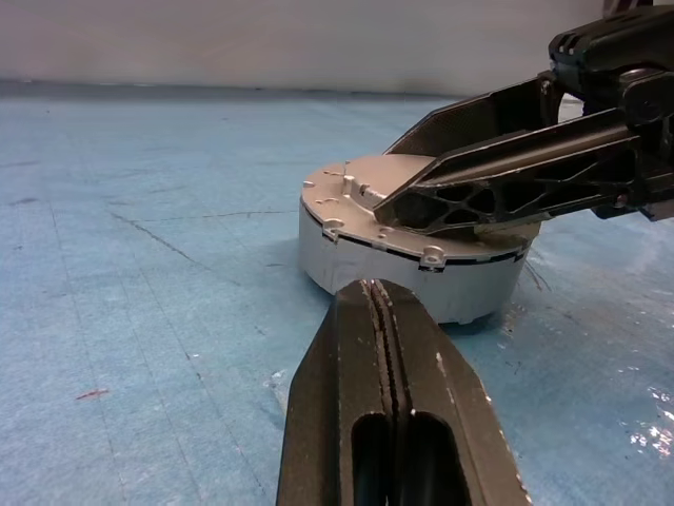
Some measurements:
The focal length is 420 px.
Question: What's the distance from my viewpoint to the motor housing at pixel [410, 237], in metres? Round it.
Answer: 0.14

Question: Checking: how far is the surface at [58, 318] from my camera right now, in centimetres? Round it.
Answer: 14

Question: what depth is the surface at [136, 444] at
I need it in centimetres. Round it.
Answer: 10

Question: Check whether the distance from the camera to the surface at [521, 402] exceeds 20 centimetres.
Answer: no

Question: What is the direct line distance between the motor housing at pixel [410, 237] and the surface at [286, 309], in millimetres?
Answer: 54

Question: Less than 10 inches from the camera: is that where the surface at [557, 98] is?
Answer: yes

